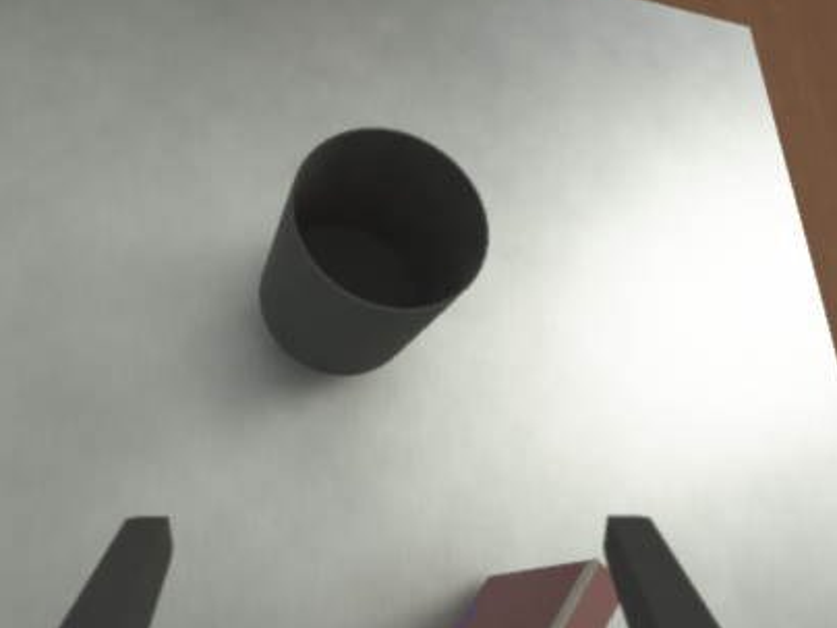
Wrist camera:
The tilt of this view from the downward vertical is 30°.
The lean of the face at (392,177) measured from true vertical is 1°.
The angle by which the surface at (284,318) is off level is 89°.
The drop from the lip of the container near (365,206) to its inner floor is 7.4 cm.
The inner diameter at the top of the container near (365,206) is 7.1 cm.
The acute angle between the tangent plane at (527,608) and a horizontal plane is 90°.
